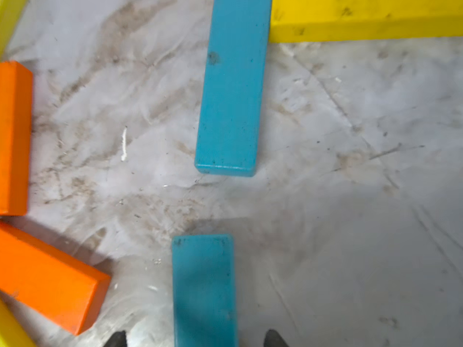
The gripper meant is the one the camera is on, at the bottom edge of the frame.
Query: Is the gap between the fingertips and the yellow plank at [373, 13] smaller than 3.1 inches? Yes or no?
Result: No.
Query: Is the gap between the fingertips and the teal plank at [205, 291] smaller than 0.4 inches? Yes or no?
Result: No.
